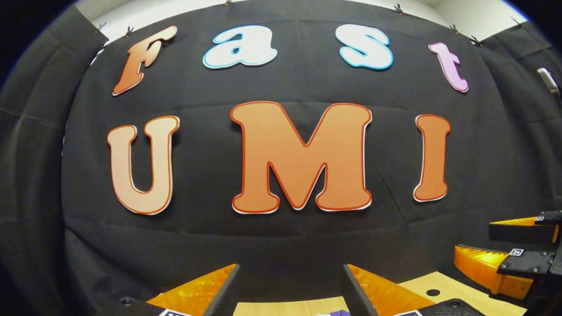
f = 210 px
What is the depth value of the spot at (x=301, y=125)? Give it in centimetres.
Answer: 52.7 cm
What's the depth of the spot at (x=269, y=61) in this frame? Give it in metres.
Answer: 0.555 m
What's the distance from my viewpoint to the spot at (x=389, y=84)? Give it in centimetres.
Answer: 54.2 cm
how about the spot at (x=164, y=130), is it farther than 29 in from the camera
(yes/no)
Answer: no
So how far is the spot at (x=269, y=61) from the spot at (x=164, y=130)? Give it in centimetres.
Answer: 37.8 cm
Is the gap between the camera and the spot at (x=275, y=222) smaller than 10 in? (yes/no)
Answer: no
